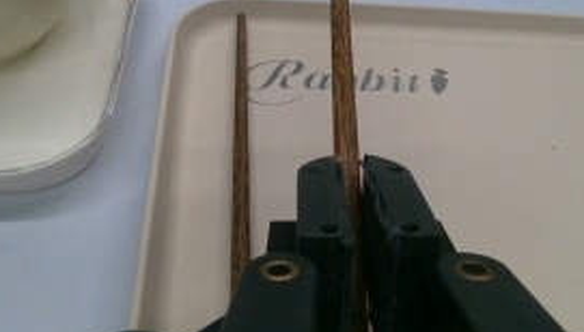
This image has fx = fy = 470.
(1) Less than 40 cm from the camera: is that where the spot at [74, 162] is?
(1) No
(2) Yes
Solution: 2
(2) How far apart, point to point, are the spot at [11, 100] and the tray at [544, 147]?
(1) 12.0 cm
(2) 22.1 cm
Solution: 2
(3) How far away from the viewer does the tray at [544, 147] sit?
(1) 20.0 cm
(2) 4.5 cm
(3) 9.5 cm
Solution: 1
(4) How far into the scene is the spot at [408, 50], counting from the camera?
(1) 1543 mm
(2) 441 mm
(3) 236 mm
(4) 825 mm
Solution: 3
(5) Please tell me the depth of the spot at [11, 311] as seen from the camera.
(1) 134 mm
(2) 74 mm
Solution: 1
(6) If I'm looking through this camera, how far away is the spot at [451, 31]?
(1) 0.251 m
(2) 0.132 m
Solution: 1
